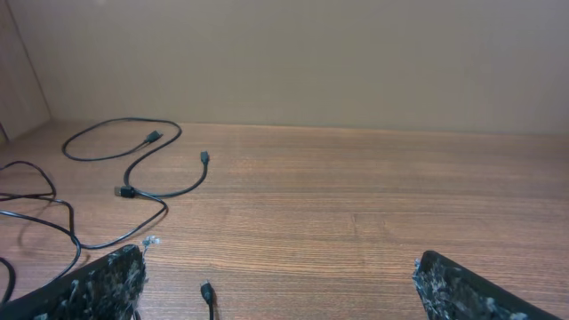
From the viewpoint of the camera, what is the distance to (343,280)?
0.953 ft

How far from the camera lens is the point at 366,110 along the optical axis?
606 millimetres

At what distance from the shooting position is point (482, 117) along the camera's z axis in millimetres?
603

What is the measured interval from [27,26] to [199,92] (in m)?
0.341

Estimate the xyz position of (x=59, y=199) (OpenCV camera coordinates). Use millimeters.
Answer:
(-312, 53, 394)

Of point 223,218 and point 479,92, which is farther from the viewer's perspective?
point 479,92

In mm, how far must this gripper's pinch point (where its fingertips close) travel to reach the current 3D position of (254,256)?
234

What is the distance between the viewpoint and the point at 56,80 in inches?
23.56

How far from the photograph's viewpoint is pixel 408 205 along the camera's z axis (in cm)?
39.7

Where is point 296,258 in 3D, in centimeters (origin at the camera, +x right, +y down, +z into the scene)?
(1.3, 10.6, 31.4)

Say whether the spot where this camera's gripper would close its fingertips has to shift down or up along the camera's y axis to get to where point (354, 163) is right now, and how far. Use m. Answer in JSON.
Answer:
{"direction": "up", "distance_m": 0.030}

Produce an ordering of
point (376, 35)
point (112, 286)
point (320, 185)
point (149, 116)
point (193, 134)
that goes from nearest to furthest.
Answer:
point (112, 286) < point (320, 185) < point (376, 35) < point (193, 134) < point (149, 116)

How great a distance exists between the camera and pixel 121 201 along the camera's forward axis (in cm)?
39.2

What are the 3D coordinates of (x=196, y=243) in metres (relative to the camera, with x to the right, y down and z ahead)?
(-0.102, 0.094, 0.331)

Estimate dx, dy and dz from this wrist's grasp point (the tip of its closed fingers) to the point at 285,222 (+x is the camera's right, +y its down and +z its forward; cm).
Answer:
(0.2, 4.4, 26.8)

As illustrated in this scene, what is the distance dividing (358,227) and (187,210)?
22.2 centimetres

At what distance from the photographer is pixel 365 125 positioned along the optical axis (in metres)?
0.622

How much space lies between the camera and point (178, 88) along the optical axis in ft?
1.962

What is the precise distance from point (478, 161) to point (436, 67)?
197 millimetres

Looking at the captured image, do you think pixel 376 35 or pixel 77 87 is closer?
pixel 376 35

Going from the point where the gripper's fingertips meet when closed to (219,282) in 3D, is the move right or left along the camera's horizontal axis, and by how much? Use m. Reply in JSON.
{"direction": "left", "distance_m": 0.065}

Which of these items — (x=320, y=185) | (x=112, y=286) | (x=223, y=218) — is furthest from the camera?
(x=320, y=185)

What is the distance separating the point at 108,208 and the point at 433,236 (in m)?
0.415

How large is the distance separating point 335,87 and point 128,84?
42.9 cm

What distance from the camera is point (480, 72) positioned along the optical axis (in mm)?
558

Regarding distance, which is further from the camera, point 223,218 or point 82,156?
point 82,156

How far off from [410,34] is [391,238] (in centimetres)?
39.2
